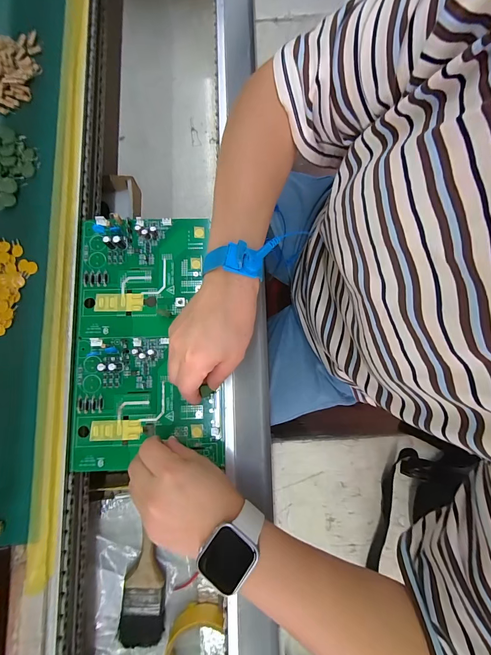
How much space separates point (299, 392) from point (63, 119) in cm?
47.0

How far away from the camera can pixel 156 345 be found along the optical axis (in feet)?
1.09

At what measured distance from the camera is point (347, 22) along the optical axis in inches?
9.16

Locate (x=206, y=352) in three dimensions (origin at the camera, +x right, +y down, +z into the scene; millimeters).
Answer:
(-32, 20, 245)

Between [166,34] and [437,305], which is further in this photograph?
[166,34]

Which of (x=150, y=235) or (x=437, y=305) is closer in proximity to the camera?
(x=437, y=305)

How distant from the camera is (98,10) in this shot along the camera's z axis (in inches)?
15.99

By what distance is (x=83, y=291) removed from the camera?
1.115 ft

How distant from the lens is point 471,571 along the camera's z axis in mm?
217

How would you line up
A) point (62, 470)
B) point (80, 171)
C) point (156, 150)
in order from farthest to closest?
1. point (156, 150)
2. point (80, 171)
3. point (62, 470)

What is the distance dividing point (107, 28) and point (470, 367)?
2.017 feet

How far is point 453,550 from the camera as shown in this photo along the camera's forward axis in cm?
23.6

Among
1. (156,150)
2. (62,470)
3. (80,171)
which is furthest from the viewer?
(156,150)

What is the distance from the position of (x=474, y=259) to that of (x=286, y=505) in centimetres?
48.4

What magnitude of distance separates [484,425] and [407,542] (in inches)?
6.21

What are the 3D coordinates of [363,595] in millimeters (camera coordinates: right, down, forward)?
(97, 220, 246)

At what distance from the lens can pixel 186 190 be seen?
467 millimetres

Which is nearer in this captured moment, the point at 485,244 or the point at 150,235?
the point at 485,244

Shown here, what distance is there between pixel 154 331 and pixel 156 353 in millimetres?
24

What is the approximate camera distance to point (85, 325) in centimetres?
33.4

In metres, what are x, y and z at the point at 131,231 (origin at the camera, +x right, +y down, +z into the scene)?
(-0.132, -0.112, 0.347)

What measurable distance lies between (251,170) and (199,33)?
429mm

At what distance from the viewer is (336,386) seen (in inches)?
18.91
